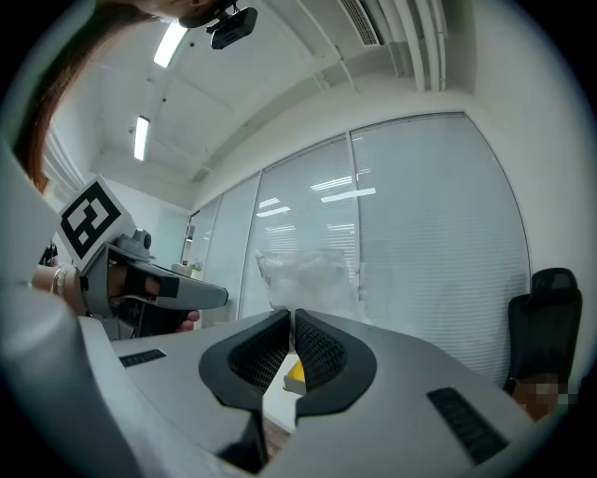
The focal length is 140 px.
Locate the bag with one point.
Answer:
(304, 274)

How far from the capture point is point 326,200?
101.0cm

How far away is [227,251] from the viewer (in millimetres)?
1606

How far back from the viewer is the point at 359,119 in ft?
3.29

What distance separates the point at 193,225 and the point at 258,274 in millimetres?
2783

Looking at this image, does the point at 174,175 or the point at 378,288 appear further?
the point at 174,175

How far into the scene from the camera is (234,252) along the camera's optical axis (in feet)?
4.92

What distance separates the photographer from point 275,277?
0.11 m

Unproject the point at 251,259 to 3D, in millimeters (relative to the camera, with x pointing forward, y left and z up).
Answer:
(1308, 450, -192)

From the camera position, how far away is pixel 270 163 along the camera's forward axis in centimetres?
154.9

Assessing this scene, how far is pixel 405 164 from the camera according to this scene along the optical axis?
0.72m

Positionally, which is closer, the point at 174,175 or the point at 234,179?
the point at 234,179

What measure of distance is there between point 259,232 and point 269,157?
3.351 ft

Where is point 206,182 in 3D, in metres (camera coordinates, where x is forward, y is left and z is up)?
(3.089, 2.339, 1.447)

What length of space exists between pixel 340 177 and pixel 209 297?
1.09 metres

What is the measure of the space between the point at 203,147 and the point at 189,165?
2.917ft

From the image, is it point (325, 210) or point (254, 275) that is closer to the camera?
point (325, 210)

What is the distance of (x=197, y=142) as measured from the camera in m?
2.22
